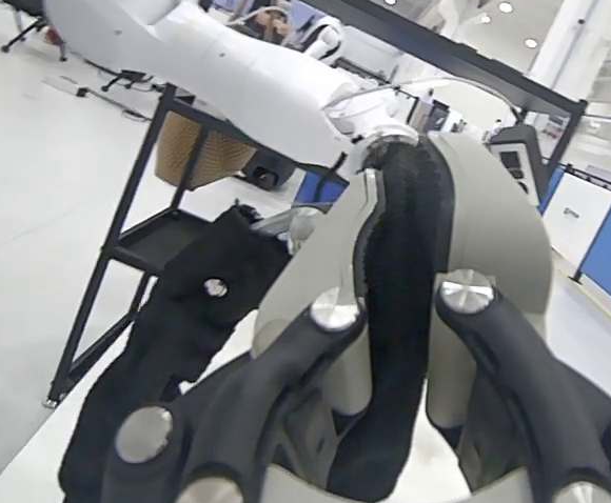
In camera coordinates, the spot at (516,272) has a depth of 9.2 cm.
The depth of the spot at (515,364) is 7.4 cm.
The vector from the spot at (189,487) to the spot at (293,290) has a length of 4.0 cm.
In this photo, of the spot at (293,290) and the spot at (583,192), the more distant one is the spot at (583,192).
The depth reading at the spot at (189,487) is 7.0 cm.
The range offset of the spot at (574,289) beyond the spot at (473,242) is 458.0 cm.
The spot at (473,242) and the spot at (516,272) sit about 1.0 cm from each other.
